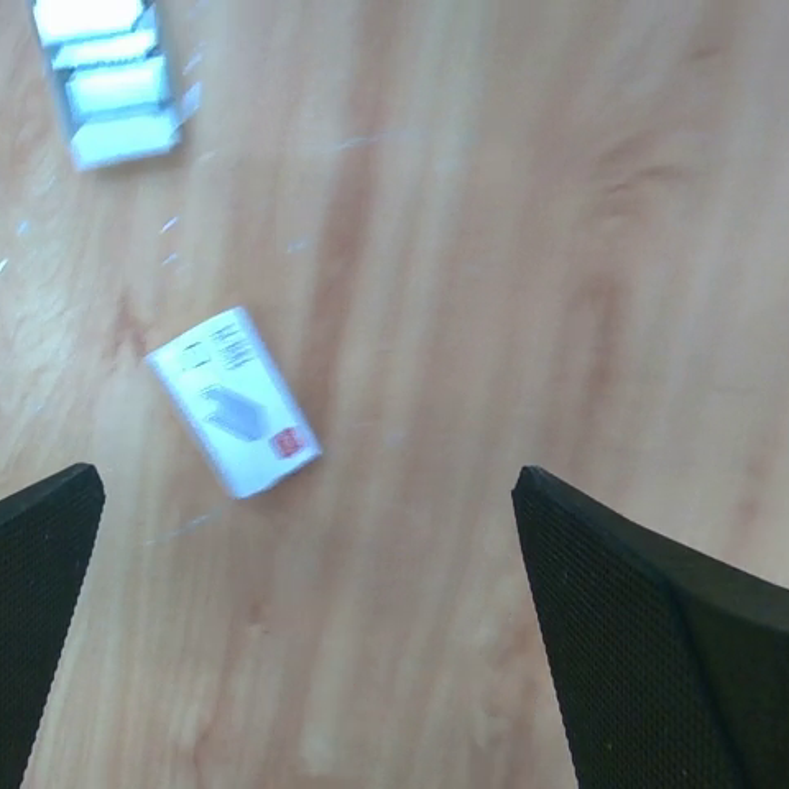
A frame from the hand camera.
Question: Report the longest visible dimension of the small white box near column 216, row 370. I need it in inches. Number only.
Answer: 2.1

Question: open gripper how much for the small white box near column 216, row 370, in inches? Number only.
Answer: 1.2

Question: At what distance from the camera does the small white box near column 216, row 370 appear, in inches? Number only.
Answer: 8.5

